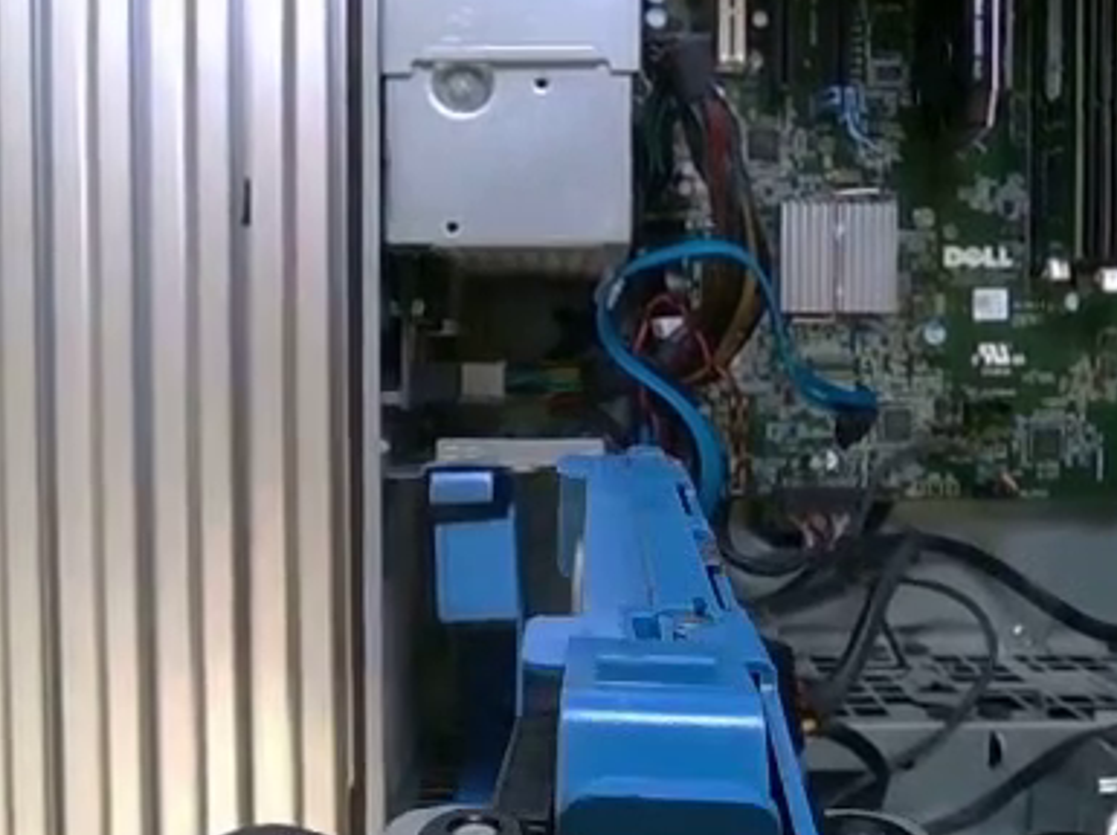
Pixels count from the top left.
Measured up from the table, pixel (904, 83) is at 1.9 centimeters.
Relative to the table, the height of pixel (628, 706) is 34.1 centimeters.
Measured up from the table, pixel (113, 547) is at 0.0 centimeters.
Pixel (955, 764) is 9.4 centimeters above the table.
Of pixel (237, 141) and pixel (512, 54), pixel (512, 54) is higher.
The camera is 45.6 centimeters above the table.
